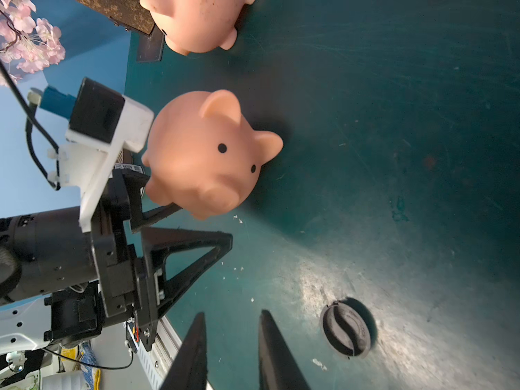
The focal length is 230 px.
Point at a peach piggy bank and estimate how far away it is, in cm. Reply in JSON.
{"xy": [203, 155], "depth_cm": 17.8}
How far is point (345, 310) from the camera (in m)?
0.174
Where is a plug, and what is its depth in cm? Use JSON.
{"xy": [346, 332], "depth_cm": 17.3}
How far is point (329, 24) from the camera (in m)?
0.197
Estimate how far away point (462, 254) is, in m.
0.132
